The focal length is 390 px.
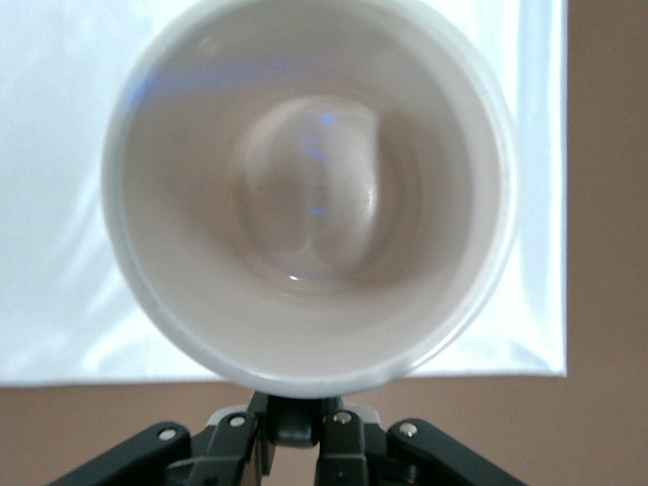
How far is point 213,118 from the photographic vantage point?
13.7 centimetres

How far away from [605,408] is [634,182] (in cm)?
19.2

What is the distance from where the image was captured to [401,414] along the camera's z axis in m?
0.31

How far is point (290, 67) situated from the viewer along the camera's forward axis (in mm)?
136

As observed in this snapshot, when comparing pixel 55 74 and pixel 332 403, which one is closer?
pixel 332 403

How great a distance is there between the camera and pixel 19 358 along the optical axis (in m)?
0.28

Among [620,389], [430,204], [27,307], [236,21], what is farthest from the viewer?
[620,389]

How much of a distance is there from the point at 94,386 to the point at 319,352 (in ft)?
0.83

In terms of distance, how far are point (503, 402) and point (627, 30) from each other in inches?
12.99

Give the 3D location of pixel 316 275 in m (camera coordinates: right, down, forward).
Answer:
(-0.004, 0.014, 0.171)

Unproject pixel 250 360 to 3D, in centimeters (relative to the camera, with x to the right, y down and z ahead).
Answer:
(-2.1, 3.2, 10.6)

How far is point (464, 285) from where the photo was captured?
0.13m

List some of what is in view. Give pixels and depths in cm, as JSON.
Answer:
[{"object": "mug", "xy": [309, 192], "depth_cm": 16.9}]

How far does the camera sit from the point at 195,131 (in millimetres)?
132

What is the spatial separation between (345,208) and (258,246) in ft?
0.13

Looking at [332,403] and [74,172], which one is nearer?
[332,403]

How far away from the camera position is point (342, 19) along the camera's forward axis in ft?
0.40

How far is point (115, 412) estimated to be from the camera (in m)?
0.29
